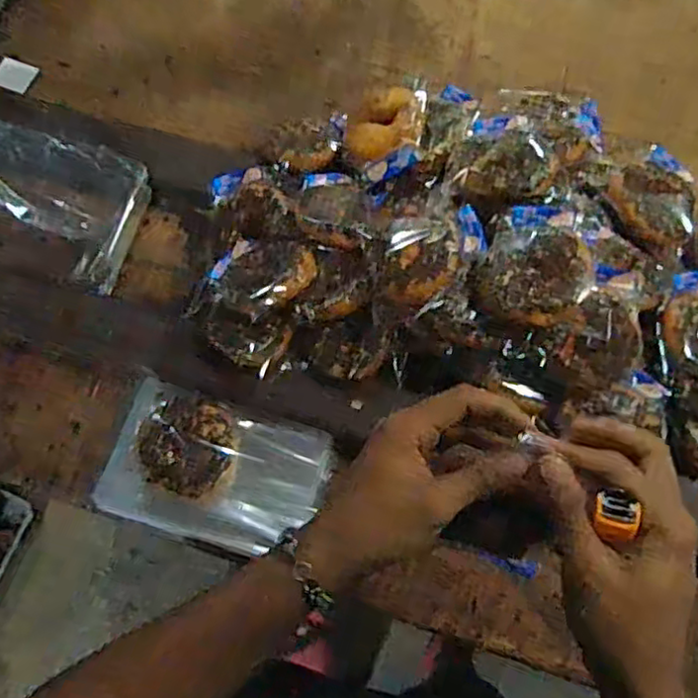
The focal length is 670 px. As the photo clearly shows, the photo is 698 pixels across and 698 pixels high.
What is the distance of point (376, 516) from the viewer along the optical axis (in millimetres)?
347

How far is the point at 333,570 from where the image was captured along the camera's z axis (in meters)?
0.347

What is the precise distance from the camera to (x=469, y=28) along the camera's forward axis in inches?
31.06

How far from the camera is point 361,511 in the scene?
35.0 cm

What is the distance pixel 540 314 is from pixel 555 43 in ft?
1.377

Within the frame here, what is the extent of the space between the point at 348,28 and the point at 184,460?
1.772ft

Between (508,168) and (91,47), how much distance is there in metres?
0.534

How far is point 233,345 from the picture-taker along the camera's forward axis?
59.4 centimetres

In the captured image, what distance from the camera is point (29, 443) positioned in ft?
2.139

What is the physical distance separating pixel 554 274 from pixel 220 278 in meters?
0.293

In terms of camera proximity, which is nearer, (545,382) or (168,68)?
(545,382)

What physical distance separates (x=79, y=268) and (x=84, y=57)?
30.3 cm

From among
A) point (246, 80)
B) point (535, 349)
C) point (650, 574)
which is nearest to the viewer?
point (650, 574)

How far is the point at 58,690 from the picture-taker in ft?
1.181

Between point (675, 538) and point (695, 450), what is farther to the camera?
point (695, 450)

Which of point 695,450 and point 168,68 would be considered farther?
point 168,68

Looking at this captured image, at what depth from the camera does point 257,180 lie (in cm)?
65.2

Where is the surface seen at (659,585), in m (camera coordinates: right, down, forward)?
(0.141, 0.108, 0.304)

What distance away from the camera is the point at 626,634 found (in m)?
0.304

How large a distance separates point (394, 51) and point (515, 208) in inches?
12.86

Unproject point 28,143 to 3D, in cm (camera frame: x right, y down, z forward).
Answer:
(-33.9, -21.7, 70.5)

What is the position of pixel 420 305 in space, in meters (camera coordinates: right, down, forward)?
(0.059, -0.035, 0.549)

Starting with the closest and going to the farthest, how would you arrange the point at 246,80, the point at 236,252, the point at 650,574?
the point at 650,574 < the point at 236,252 < the point at 246,80
